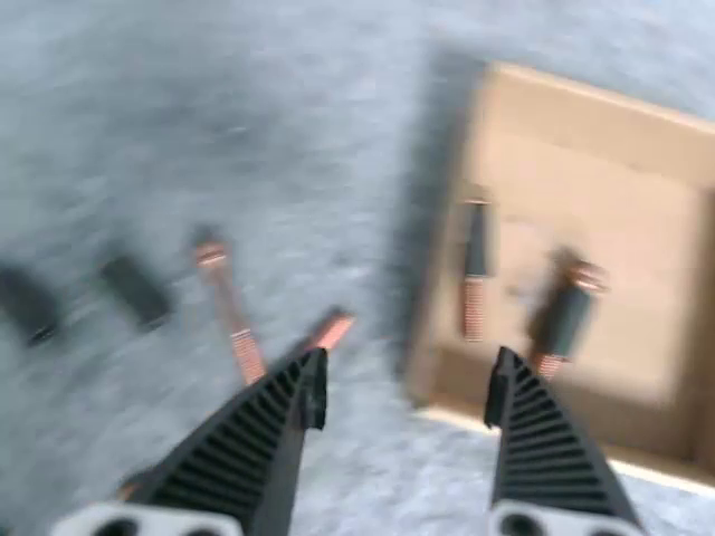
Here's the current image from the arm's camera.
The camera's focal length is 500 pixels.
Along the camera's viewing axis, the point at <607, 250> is 10.1 in out.
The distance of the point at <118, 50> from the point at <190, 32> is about 1.4 in.
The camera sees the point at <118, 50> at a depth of 9.7 in.
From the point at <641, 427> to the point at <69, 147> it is 12.1 in.
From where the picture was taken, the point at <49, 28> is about 9.6 in away.
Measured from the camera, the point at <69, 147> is 9.4 in away.
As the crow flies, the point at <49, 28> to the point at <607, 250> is 11.7 in.
